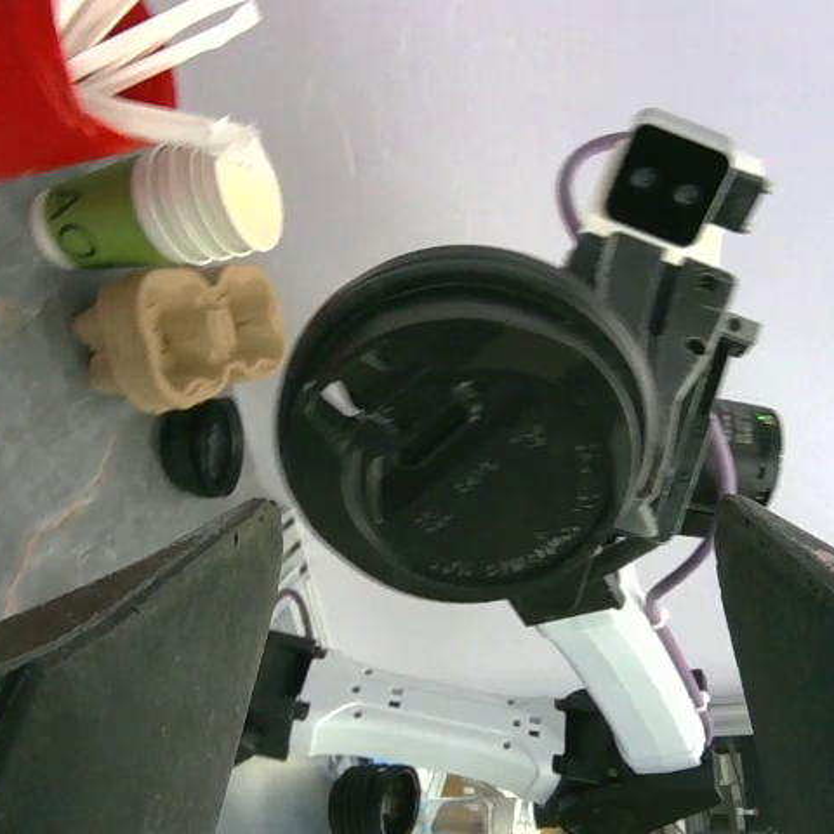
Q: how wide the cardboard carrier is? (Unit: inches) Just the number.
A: 4.1
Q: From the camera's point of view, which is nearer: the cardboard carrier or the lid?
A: lid
